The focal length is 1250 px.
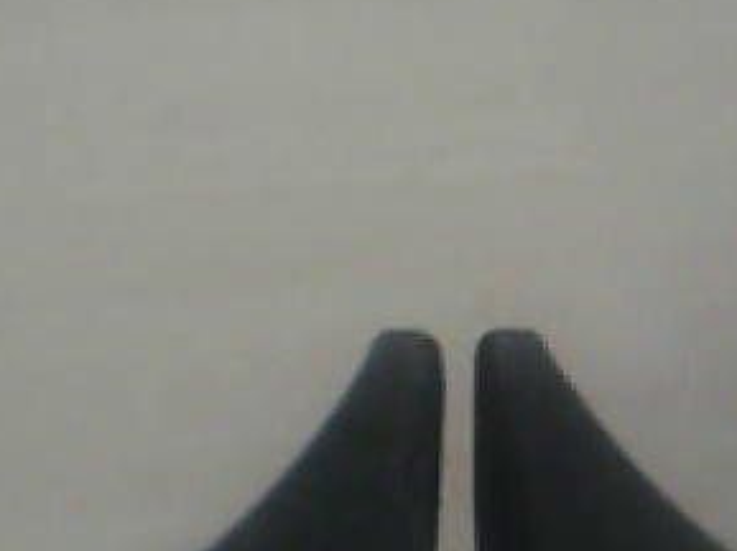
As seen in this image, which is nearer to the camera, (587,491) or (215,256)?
(587,491)

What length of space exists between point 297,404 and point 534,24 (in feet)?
0.775

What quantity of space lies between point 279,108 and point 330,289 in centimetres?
12.0

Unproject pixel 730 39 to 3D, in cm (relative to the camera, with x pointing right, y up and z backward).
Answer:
(15.3, 9.9, -51.5)

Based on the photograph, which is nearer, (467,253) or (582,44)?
(467,253)

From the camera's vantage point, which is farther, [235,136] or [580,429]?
[235,136]

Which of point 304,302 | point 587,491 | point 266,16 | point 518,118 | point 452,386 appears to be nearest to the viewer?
point 587,491

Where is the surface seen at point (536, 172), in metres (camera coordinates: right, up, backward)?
(0.062, 0.038, -0.459)

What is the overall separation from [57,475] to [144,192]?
0.135 meters

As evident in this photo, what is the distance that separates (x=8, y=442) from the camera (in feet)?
1.279

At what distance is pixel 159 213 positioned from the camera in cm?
46.9

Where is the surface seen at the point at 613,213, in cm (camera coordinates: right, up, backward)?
(8.6, 2.1, -43.5)

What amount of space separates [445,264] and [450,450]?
31.2 centimetres

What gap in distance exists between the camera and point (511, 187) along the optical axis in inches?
17.81

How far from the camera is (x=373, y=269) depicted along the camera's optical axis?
16.84 inches

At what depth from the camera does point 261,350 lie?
405mm

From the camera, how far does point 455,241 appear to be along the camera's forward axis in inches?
17.08

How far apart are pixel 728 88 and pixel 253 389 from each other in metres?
0.228

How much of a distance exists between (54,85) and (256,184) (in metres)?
0.131

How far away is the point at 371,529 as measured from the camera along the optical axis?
0.268ft

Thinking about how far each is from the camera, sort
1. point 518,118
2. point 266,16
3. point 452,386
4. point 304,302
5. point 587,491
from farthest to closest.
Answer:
point 266,16 → point 518,118 → point 304,302 → point 452,386 → point 587,491

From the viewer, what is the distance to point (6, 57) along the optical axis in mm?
575

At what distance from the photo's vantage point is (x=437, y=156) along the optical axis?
474 mm
